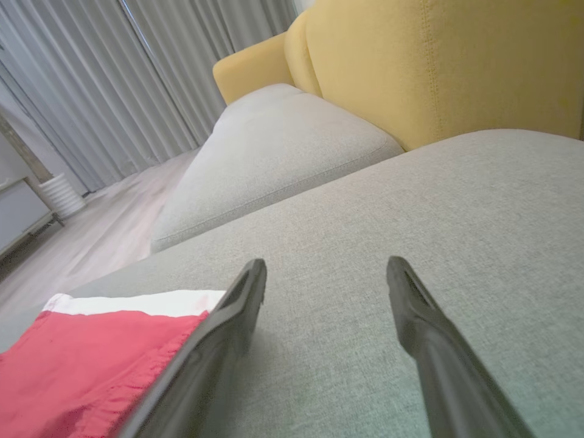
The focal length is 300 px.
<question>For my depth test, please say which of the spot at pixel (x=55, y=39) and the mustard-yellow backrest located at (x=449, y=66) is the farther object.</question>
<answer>That would be the spot at pixel (x=55, y=39).</answer>
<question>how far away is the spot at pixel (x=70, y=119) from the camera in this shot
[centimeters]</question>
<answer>Around 344.4 centimeters.</answer>
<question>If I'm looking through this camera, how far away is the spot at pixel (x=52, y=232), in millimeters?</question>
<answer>2749 millimeters.</answer>
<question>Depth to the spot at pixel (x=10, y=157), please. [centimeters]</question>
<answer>288.5 centimeters or so.</answer>
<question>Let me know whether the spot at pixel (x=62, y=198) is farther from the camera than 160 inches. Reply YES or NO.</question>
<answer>NO.</answer>
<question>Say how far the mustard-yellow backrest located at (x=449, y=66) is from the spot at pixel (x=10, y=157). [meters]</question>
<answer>Approximately 3.702 meters.</answer>
